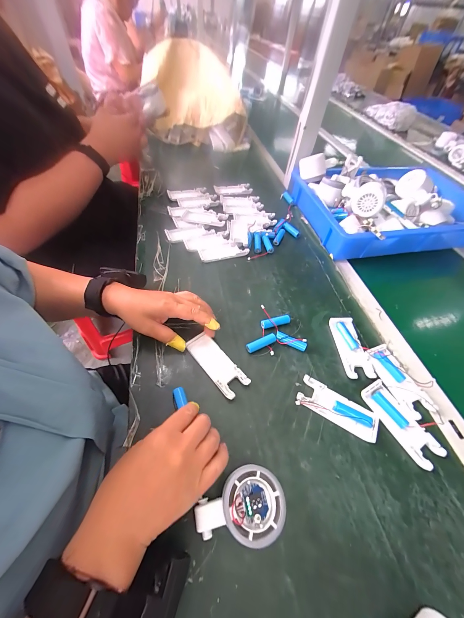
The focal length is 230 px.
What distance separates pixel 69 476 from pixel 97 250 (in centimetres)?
44.7

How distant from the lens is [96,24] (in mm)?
1095

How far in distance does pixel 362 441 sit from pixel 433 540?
103mm

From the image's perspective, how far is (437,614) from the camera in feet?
0.63

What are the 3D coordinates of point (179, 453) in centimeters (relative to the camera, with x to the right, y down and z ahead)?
(-4.8, 13.2, 20.7)

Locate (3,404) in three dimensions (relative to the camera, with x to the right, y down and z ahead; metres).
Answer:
(-0.196, 0.081, 0.194)

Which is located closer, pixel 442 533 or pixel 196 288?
pixel 442 533

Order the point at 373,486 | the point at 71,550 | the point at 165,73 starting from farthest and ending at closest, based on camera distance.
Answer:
the point at 165,73 → the point at 373,486 → the point at 71,550

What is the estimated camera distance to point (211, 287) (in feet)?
1.40

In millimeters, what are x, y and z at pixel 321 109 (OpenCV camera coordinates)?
(365, -809, 921)

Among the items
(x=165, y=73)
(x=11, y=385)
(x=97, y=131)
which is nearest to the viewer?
(x=11, y=385)

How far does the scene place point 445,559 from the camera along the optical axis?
0.23 metres

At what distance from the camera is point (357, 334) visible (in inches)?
15.29

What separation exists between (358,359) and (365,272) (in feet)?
0.93

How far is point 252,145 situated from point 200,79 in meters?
0.38

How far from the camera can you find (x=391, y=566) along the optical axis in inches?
9.09

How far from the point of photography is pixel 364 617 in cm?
21.0

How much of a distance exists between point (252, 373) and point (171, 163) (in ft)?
2.74

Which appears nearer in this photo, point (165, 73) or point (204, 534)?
point (204, 534)

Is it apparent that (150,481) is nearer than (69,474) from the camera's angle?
Yes

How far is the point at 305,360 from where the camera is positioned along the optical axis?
1.167 ft

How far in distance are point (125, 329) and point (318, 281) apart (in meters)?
0.86

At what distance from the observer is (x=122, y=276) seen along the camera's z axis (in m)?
0.37
